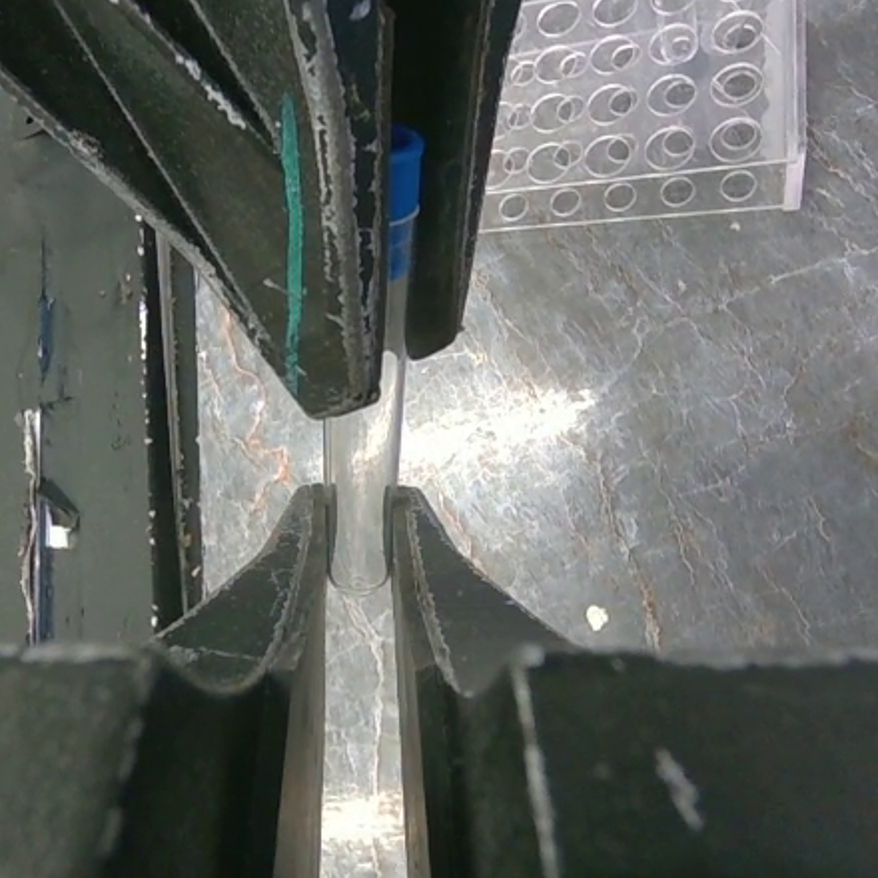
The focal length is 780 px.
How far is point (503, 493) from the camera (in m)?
0.267
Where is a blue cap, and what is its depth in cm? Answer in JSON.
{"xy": [406, 142], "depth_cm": 9.6}
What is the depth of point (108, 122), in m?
0.099
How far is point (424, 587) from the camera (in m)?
0.096
